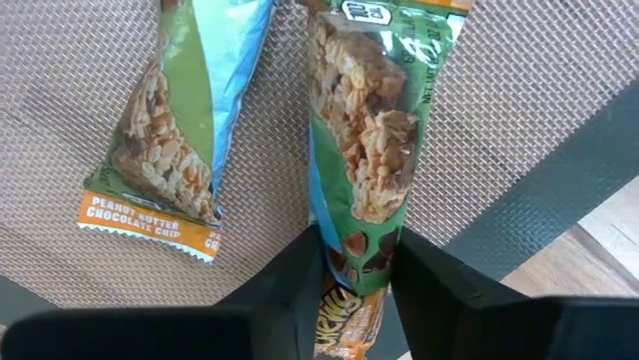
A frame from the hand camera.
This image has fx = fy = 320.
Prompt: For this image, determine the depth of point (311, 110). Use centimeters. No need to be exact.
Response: 8 centimeters.

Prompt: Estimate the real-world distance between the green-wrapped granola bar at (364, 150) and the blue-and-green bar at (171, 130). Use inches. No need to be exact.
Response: 2 inches.

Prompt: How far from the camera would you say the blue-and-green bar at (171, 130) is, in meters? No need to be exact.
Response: 0.08 meters.

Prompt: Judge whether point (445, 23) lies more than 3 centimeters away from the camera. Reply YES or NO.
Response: YES.

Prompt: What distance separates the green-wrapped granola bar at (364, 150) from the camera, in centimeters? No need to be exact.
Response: 8 centimeters.

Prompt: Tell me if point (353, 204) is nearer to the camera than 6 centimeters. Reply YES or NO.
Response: NO.

